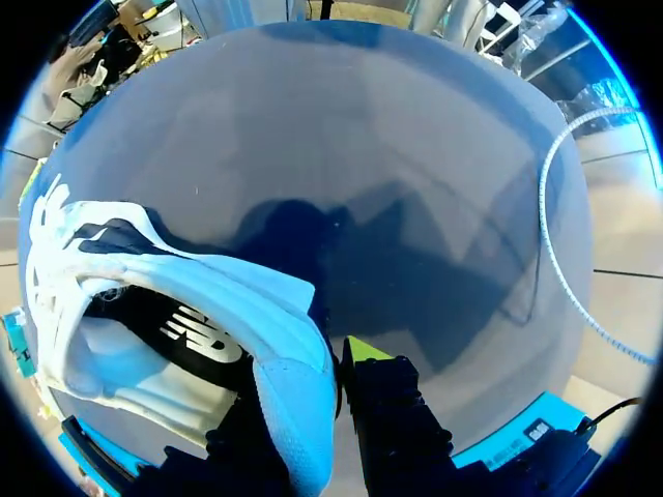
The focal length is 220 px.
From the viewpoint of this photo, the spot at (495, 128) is 179 mm away.
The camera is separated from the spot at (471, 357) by 179 mm.
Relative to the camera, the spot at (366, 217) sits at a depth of 165 mm.
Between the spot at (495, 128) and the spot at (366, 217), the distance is 219 mm.
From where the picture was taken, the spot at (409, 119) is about 168 mm away.
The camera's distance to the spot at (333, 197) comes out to 163 mm.
